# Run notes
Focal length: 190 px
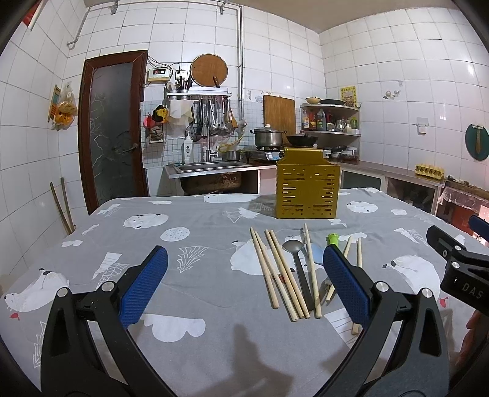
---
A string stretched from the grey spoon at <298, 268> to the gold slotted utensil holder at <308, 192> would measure 21.3 cm.
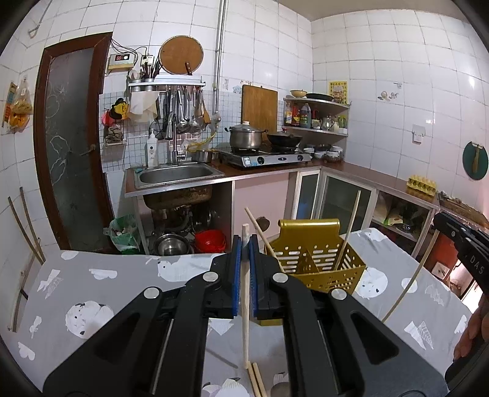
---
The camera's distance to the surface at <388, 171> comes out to 150.0 cm.
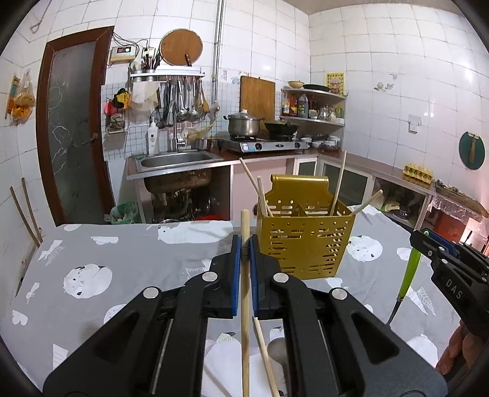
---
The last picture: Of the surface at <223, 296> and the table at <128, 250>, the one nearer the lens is the surface at <223, 296>.
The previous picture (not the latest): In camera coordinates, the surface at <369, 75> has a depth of 137.0 cm.
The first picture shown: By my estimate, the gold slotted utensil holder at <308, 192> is 42.2 cm from the camera.
